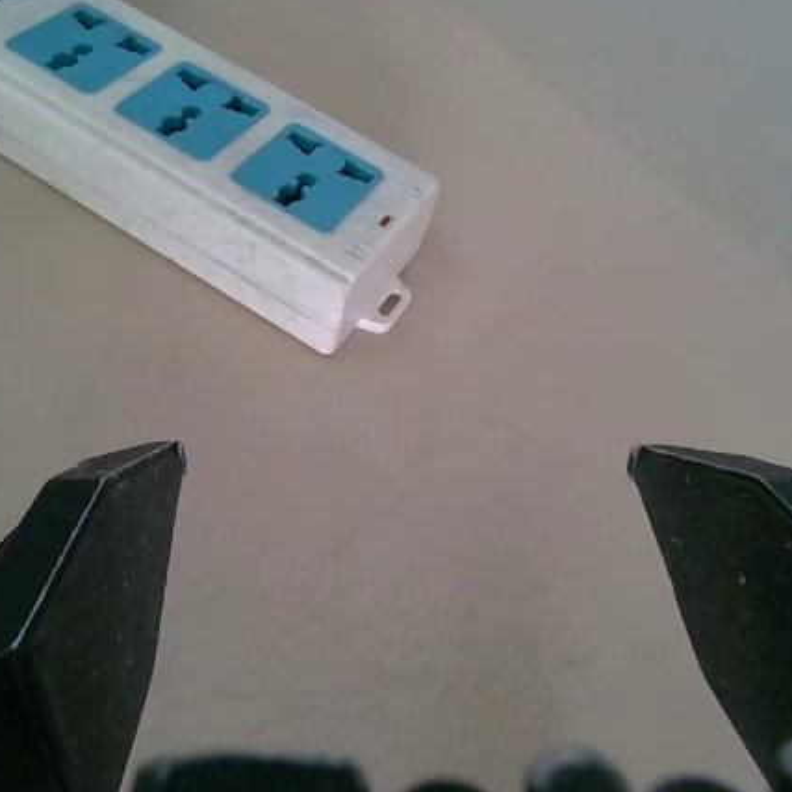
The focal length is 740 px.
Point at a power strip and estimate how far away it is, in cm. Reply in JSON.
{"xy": [238, 180], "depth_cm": 21.2}
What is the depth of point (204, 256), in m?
0.227
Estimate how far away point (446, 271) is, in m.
0.269
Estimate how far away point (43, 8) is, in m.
0.230
